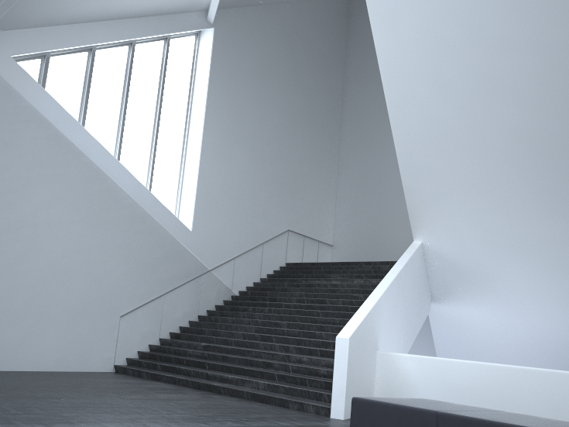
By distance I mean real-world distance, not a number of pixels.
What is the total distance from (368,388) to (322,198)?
1337 centimetres

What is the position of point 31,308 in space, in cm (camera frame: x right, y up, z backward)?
(-513, -193, -1369)

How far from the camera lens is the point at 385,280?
13.9 meters

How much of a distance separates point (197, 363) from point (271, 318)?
9.31 feet

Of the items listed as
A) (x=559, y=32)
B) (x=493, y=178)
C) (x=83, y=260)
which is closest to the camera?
(x=559, y=32)

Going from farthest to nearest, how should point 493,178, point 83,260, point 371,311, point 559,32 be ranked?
point 83,260 > point 493,178 > point 371,311 > point 559,32

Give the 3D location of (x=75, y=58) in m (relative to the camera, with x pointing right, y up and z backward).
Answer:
(-4.84, 3.58, -15.58)

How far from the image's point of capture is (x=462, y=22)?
1145 cm

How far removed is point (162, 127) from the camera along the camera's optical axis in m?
18.3

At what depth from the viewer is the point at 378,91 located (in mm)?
25547

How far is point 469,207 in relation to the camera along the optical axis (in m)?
14.6

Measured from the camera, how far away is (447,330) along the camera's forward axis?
1867 centimetres

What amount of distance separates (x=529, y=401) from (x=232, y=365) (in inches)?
233

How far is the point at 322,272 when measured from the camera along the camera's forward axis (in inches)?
808

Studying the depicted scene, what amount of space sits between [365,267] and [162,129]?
695 centimetres

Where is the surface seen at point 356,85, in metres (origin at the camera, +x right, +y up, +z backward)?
(2.75, 4.90, -26.41)

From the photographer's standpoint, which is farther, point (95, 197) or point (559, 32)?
point (95, 197)

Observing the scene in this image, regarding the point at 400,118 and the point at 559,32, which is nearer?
the point at 559,32

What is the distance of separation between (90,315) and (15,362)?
7.01ft

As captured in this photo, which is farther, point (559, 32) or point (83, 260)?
point (83, 260)

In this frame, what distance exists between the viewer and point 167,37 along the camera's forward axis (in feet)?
60.1

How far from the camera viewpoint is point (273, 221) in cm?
2207

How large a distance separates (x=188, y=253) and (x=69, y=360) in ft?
15.4
